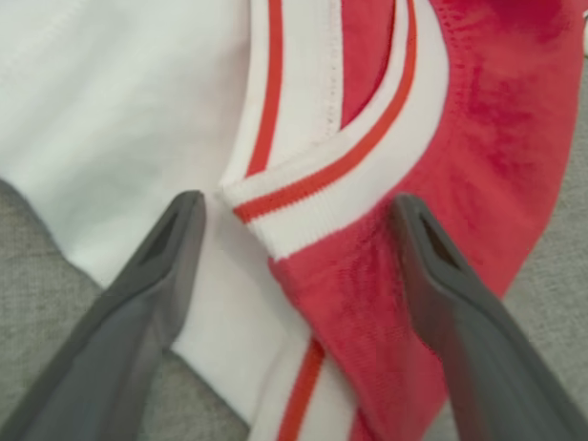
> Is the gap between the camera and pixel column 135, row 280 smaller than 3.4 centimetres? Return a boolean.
false
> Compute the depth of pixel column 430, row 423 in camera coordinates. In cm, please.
Somewhere near 9.6 centimetres.
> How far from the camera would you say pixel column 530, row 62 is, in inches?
5.2 inches.
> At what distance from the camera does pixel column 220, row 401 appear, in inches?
Somewhere near 3.4 inches.
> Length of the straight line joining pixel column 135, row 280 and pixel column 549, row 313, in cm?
That's roughly 10.0 centimetres.
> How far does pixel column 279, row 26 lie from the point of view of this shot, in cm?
Close to 10.8 centimetres.
